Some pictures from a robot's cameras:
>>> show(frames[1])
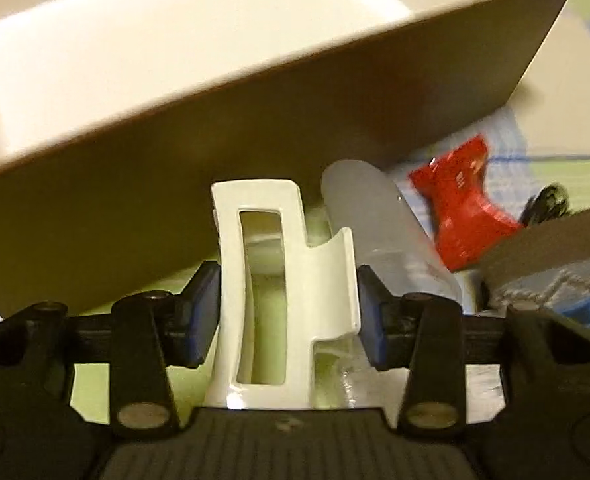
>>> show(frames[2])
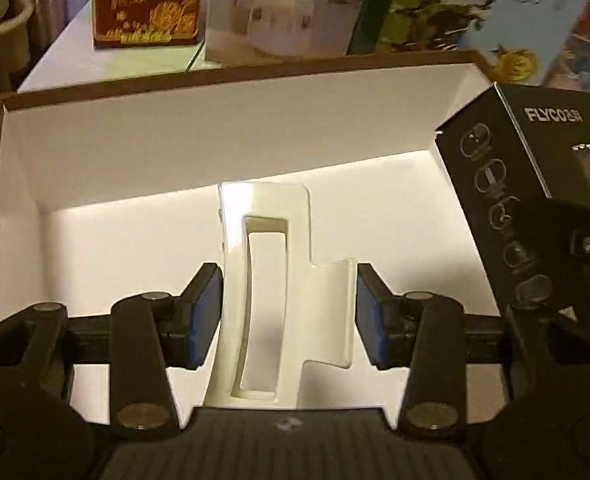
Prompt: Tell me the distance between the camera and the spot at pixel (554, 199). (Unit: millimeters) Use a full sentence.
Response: In camera coordinates, the spot at pixel (554, 199) has a depth of 151 millimeters.

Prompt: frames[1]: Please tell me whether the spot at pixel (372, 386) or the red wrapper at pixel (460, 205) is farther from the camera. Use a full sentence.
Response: Out of the spot at pixel (372, 386) and the red wrapper at pixel (460, 205), the one further from the camera is the red wrapper at pixel (460, 205).

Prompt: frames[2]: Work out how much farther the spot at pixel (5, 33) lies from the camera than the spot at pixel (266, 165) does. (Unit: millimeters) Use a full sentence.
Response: Relative to the spot at pixel (266, 165), the spot at pixel (5, 33) is further back by 768 millimeters.

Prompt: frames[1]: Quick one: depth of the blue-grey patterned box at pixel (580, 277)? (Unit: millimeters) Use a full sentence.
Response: The blue-grey patterned box at pixel (580, 277) lies at roughly 209 millimeters from the camera.

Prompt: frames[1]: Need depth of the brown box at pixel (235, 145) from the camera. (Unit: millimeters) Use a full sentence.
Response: The camera is separated from the brown box at pixel (235, 145) by 171 millimeters.

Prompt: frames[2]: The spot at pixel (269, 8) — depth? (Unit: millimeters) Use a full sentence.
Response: The spot at pixel (269, 8) is at a depth of 393 millimeters.

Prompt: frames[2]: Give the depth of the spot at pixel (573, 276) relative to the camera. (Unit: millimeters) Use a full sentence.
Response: Relative to the camera, the spot at pixel (573, 276) sits at a depth of 152 millimeters.

